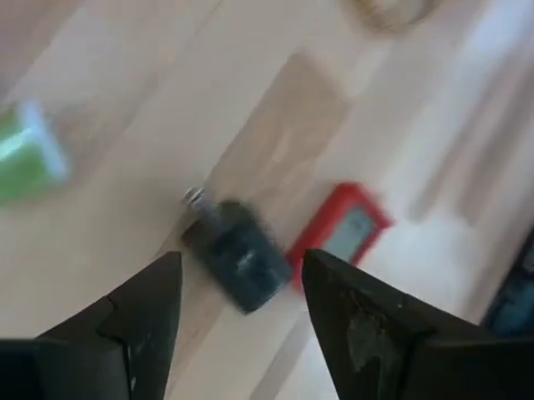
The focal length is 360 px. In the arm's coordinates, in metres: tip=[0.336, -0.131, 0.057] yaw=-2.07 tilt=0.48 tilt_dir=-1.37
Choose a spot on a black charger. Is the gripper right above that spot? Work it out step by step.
Black charger: pixel (239, 261)
Spot straight below the gripper: (202, 245)
Gap right in the picture ≈ 0.014 m
Gap up in the picture ≈ -0.007 m
Picture right, in the arm's axes = (cos(yaw), sin(yaw)) = (cos(-2.07), sin(-2.07)) = (-0.479, -0.878)
Picture up, in the arm's axes = (-sin(yaw), cos(yaw)) = (0.878, -0.479)
Move = gap right × picture right + gap up × picture up = 0.014 × (-0.479, -0.878) + (-0.007) × (0.878, -0.479) = (-0.013, -0.009) m
Target = tip + move = (0.336, -0.131) + (-0.013, -0.009) = (0.323, -0.140) m
Length of the move = √((-0.013)² + (-0.009)²) = 0.016 m
Lined up (within 0.02 m)? 0.016 < 0.02, so yes
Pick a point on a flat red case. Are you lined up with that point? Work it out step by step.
Flat red case: pixel (339, 228)
Spot straight below the gripper: (202, 245)
Gap right in the picture ≈ 0.081 m
Gap up in the picture ≈ 0.001 m
Picture right, in the arm's axes = (cos(yaw), sin(yaw)) = (cos(-2.07), sin(-2.07)) = (-0.479, -0.878)
Picture up, in the arm's axes = (-sin(yaw), cos(yaw)) = (0.878, -0.479)
Move = gap right × picture right + gap up × picture up = 0.081 × (-0.479, -0.878) + 0.001 × (0.878, -0.479) = (-0.038, -0.072) m
Target = tip + move = (0.336, -0.131) + (-0.038, -0.072) = (0.298, -0.203) m
Length of the move = √((-0.038)² + (-0.072)²) = 0.081 m
Lined up (within 0.02 m)? 0.081 ≥ 0.02, so no
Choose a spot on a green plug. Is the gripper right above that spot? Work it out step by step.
Green plug: pixel (0, 161)
Spot straight below the gripper: (202, 245)
Gap right in the picture ≈ -0.071 m
Gap up in the picture ≈ 0.032 m
Picture right, in the arm's axes = (cos(yaw), sin(yaw)) = (cos(-2.07), sin(-2.07)) = (-0.479, -0.878)
Picture up, in the arm's axes = (-sin(yaw), cos(yaw)) = (0.878, -0.479)
Move = gap right × picture right + gap up × picture up = -0.071 × (-0.479, -0.878) + 0.032 × (0.878, -0.479) = (0.062, 0.047) m
Target = tip + move = (0.336, -0.131) + (0.062, 0.047) = (0.398, -0.084) m
Length of the move = √(0.062² + 0.047²) = 0.078 m
Lined up (within 0.02 m)? 0.078 ≥ 0.02, so no
